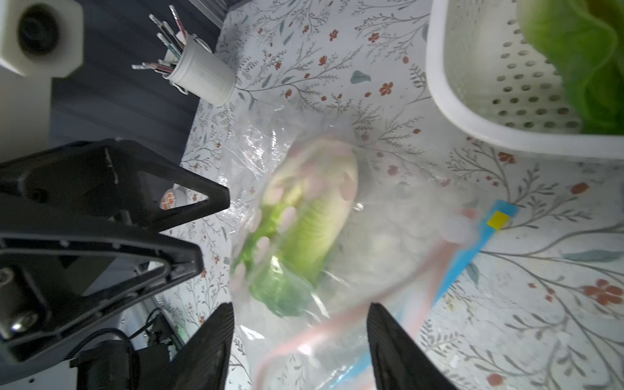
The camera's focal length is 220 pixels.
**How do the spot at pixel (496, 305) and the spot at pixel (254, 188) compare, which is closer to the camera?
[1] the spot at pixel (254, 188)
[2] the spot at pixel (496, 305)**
2

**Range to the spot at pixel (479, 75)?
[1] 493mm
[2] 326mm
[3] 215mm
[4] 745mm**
3

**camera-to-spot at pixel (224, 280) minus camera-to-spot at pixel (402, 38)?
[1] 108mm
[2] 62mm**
1

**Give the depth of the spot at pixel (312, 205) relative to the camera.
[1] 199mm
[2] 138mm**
1

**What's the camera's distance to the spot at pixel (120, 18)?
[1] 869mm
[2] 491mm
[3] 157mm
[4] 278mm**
2

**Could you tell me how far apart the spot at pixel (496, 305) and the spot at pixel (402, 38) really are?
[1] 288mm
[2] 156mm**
1

